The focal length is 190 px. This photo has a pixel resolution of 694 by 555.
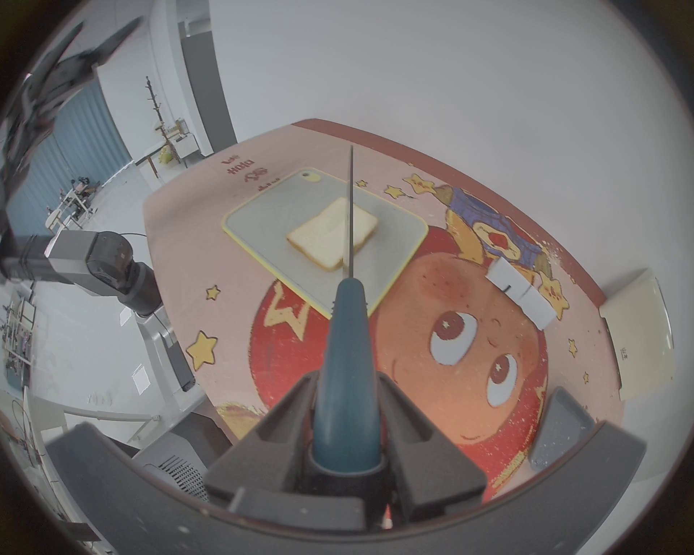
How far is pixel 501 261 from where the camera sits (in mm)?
198

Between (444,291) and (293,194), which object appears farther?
(293,194)

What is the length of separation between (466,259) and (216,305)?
32.7 centimetres

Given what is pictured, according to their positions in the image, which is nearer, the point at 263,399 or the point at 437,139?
the point at 263,399

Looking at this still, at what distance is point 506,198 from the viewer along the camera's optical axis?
33.2 centimetres

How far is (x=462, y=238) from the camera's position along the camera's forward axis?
10.08 inches

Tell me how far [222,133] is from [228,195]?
8.310ft

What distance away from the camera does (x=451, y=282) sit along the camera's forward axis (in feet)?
0.71

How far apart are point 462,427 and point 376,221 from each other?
0.26 metres

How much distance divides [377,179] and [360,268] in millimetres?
204

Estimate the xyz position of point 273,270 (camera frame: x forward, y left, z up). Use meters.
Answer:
(0.212, 0.086, 0.008)

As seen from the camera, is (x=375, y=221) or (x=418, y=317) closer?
(x=418, y=317)

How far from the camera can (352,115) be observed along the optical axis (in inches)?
17.91

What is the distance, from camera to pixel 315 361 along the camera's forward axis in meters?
0.17

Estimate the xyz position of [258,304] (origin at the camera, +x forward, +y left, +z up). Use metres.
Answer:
(0.192, 0.096, -0.030)

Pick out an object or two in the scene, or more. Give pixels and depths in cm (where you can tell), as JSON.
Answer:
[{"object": "slice", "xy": [329, 232], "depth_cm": 23.0}, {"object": "knife", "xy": [348, 340]}]

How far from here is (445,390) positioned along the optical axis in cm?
15.3

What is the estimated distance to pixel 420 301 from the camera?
0.20 metres
